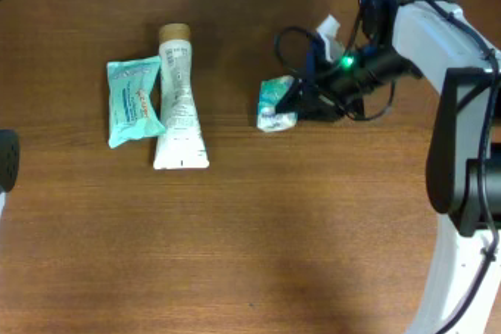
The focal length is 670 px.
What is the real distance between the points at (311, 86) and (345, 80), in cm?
4.3
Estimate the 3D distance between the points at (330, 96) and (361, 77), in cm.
4.5
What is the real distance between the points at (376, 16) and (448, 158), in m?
0.240
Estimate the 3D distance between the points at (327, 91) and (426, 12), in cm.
18.7
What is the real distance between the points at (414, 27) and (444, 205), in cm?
21.0
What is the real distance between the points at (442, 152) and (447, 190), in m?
0.033
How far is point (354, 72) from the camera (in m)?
0.836
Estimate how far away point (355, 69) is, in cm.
83.4
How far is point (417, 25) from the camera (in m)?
0.689
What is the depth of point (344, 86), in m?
0.849
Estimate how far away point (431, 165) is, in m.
0.598
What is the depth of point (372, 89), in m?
0.842
